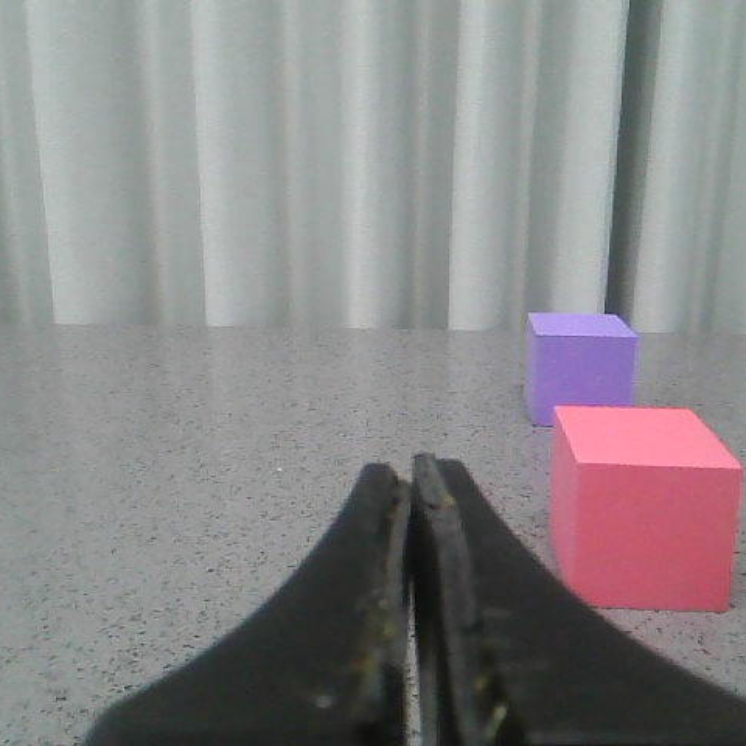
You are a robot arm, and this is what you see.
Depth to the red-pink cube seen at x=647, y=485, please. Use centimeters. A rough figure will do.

28cm.

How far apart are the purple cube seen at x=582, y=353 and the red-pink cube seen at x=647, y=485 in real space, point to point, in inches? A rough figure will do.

8in.

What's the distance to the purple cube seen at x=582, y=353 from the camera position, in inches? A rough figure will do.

18in.

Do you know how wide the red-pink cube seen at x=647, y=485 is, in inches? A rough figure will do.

3in.

